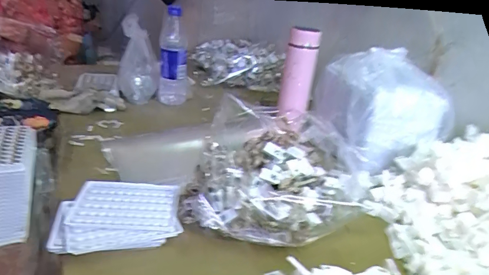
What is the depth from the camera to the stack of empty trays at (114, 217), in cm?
48.2
